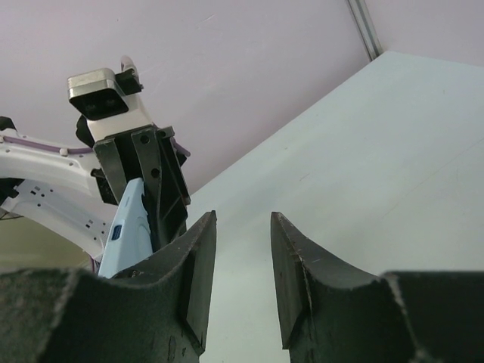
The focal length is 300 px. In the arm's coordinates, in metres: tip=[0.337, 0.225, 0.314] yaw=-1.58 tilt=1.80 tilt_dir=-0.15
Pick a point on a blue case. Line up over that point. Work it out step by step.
Blue case: at (127, 228)
Spot straight below the gripper: below the picture
Offset right in the picture ≈ -0.087 m
Offset up in the picture ≈ 0.033 m
Picture right, in the arm's axes = (cos(yaw), sin(yaw)) = (cos(-1.58), sin(-1.58)) = (-0.009, -1.000)
Picture up, in the arm's axes = (-sin(yaw), cos(yaw)) = (1.000, -0.009)
Move = offset right * picture right + offset up * picture up = -0.087 * (-0.009, -1.000) + 0.033 * (1.000, -0.009) = (0.034, 0.087) m
New position = tip + move = (0.337, 0.225) + (0.034, 0.087) = (0.371, 0.312) m
Length of the move = sqrt(0.034^2 + 0.087^2) = 0.093 m
Lined up to begin with (within 0.02 m)? 0.093 >= 0.02, so no
